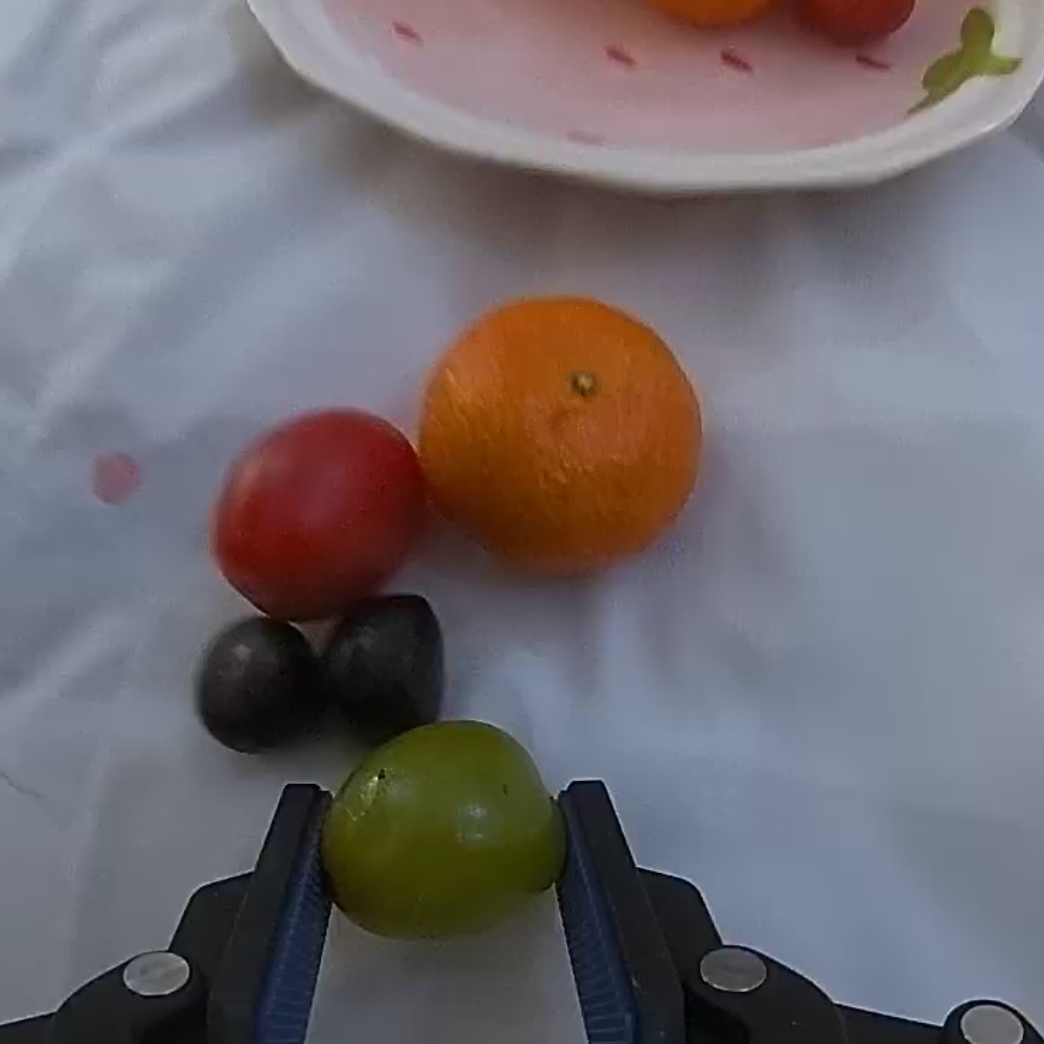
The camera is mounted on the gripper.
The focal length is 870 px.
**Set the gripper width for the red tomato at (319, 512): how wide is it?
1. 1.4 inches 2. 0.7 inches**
1.

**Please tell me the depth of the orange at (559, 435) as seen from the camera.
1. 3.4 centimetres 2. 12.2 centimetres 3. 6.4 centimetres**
2.

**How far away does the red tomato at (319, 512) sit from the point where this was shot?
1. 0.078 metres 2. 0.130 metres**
2.

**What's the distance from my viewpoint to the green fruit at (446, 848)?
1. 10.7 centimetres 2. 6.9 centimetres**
1.

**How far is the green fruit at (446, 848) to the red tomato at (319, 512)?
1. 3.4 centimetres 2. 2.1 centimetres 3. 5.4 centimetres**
3.

